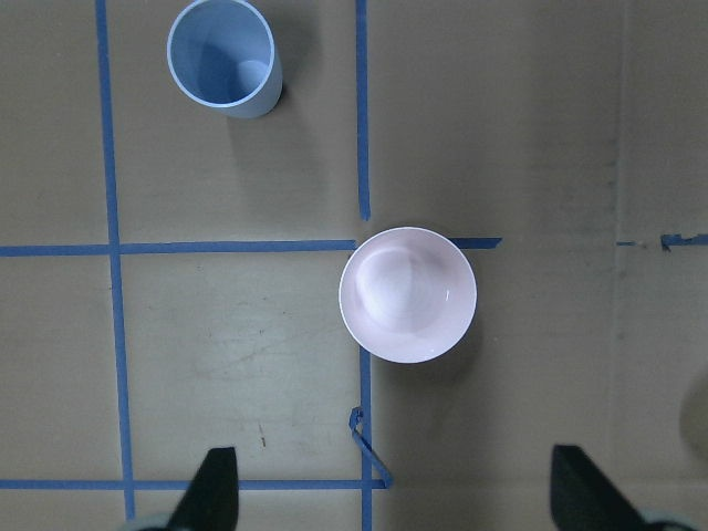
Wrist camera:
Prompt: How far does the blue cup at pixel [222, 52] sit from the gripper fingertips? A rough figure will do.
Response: approx. 39 cm

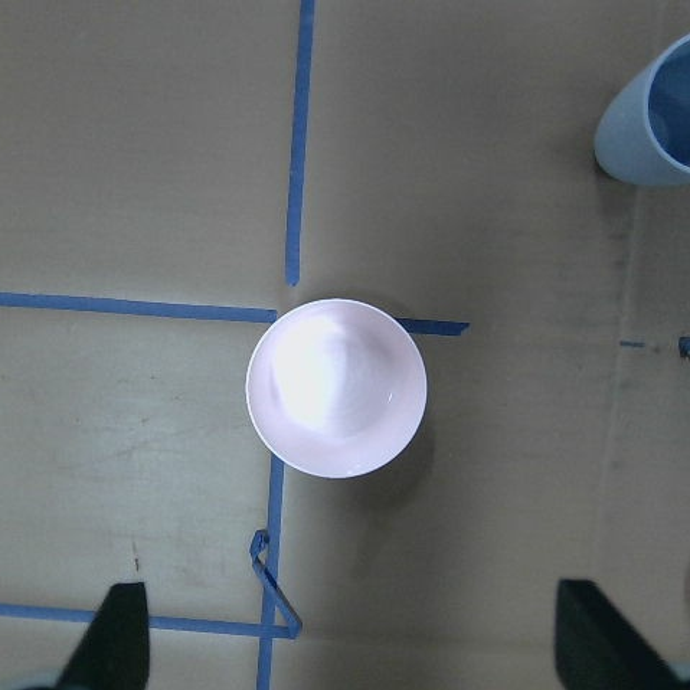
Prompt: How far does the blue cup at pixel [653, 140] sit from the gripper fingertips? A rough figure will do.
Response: approx. 31 cm

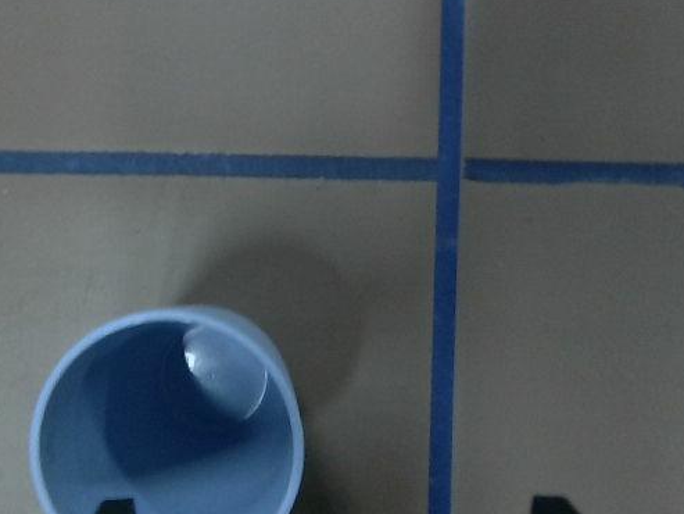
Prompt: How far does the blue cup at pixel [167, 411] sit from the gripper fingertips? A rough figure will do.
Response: approx. 13 cm

